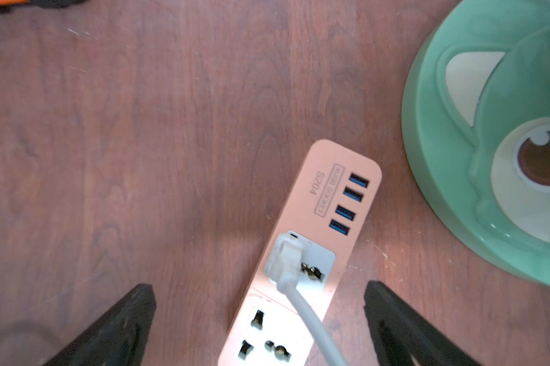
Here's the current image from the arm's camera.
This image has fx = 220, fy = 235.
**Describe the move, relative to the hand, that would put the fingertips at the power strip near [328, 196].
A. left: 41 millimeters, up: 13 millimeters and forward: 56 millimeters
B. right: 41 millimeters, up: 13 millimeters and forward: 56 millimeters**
B. right: 41 millimeters, up: 13 millimeters and forward: 56 millimeters

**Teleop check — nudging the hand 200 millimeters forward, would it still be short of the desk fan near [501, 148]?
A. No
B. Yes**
A. No

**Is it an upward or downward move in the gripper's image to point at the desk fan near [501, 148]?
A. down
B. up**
B. up

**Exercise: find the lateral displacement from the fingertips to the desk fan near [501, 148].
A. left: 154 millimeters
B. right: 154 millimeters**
B. right: 154 millimeters

